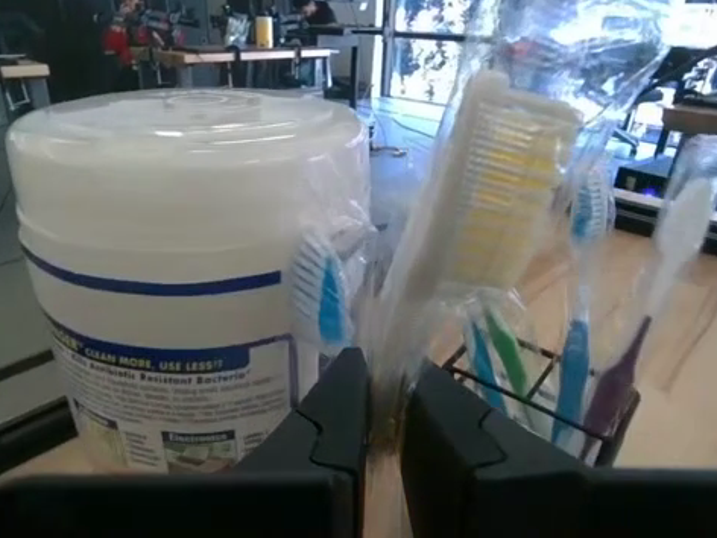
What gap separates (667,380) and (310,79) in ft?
13.245

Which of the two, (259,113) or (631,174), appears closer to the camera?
(259,113)

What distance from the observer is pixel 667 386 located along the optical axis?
37.7 cm

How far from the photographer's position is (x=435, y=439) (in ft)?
0.231

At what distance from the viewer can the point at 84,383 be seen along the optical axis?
13.7cm

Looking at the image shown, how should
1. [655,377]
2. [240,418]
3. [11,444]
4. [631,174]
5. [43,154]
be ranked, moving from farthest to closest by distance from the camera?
[631,174] > [655,377] > [11,444] > [240,418] > [43,154]

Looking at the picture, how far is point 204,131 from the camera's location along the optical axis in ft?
0.398

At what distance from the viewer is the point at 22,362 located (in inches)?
65.42

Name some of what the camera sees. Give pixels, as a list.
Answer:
- clear-wrapped toothbrush (492, 175)

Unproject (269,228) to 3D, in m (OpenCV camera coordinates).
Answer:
(-0.022, -0.010, 0.118)

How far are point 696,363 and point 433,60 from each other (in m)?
5.201

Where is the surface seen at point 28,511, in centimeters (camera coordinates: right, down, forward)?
(-2.4, 1.7, 3.4)

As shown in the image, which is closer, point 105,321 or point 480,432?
point 480,432

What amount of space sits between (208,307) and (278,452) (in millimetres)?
67

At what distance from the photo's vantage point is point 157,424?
13.5cm

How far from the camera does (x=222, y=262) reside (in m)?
0.116

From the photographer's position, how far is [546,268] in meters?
0.551

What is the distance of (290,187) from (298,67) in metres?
4.100
